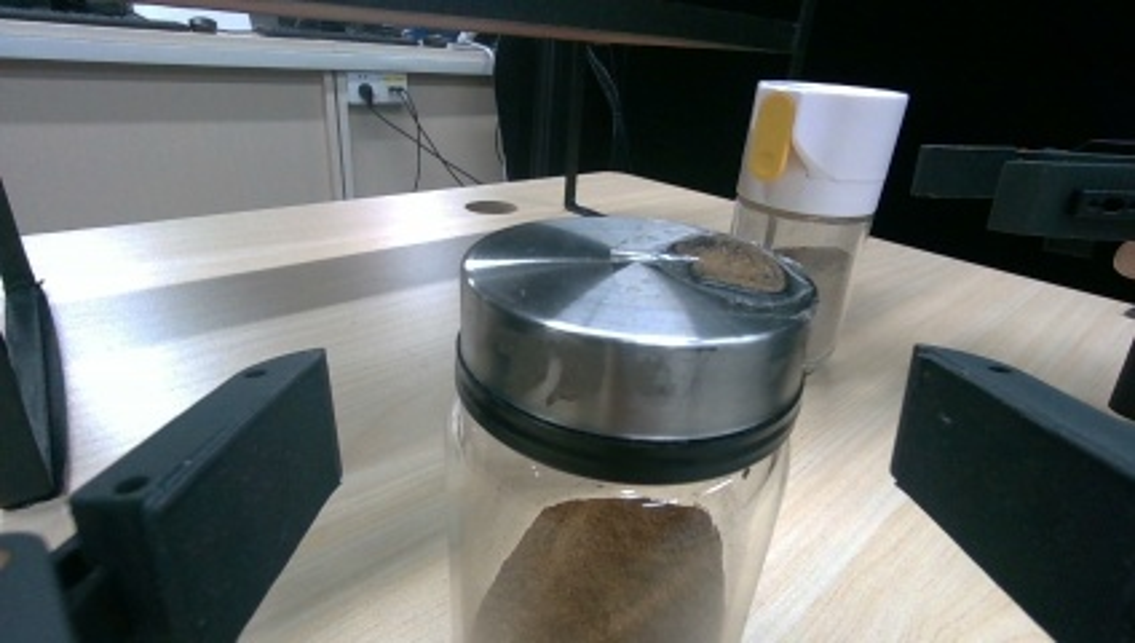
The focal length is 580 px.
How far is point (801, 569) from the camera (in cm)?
18.4
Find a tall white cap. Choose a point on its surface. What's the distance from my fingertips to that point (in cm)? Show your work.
Where the fingertips would meet: pixel (615, 360), depth ≈ 11.4 cm
Tall white cap: pixel (825, 127), depth ≈ 26.4 cm
Ahead = object depth − fingertip depth = 26.4 − 11.4 = 15.0 cm
Right of the fingertips ≈ 10.9 cm
Down from the fingertips ≈ -9.6 cm
Distance = √(ahead² + right² + down²) = √(15.0² + 10.9² + (-9.6)²) = 20.9 cm
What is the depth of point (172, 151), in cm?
139.7
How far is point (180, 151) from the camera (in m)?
1.408
